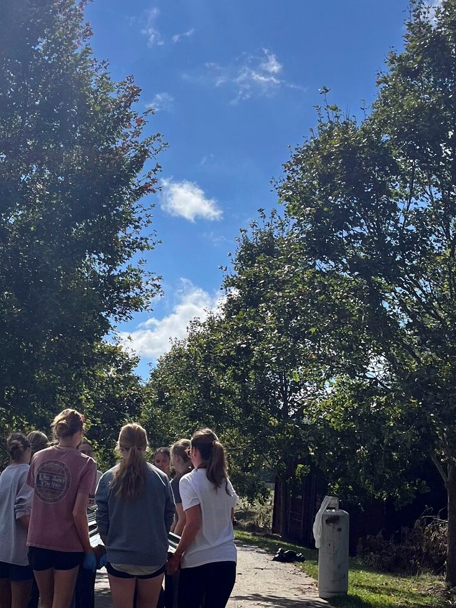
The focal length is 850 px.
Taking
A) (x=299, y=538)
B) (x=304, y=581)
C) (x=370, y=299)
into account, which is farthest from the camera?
(x=299, y=538)

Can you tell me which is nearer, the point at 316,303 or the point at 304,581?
the point at 316,303

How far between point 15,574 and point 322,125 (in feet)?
37.2

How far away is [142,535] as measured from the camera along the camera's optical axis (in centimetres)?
617

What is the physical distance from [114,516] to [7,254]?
374 inches

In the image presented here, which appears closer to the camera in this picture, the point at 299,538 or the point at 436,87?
the point at 436,87

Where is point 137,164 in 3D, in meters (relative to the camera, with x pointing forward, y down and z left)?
(17.02, -2.78, 1.83)

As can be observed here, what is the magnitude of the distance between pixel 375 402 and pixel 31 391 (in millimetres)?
6234

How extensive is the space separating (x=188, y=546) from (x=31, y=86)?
465 inches

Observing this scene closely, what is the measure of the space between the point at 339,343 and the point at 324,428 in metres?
2.72

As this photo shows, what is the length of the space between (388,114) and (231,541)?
34.2 feet

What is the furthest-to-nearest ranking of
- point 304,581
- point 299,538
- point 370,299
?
point 299,538 > point 304,581 > point 370,299

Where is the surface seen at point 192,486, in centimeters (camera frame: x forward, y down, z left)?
(652, 141, 28)

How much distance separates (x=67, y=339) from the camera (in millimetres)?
15989

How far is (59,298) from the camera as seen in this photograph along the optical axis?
15046mm

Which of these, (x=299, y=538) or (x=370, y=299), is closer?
(x=370, y=299)

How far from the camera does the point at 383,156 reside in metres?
15.0

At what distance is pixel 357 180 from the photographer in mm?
14992

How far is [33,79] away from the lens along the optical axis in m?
16.1

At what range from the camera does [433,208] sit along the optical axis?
1518 centimetres

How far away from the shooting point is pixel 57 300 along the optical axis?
14.8 m

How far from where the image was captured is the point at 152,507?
6280 millimetres

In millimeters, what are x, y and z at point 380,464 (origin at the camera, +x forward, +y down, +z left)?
(16117, 3017, -2815)
